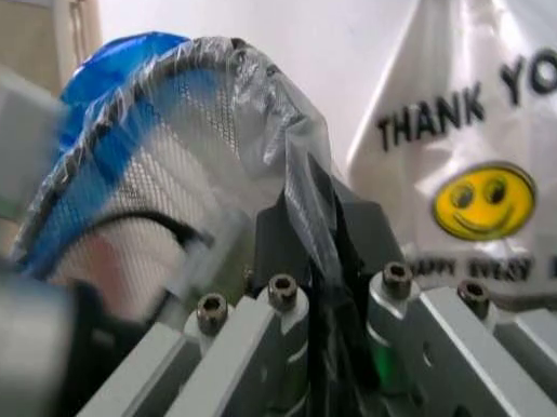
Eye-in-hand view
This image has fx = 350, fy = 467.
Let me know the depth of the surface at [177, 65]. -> approximately 17.0 cm
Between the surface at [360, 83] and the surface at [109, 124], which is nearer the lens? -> the surface at [109, 124]
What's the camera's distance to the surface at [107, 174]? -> approximately 20.5 cm
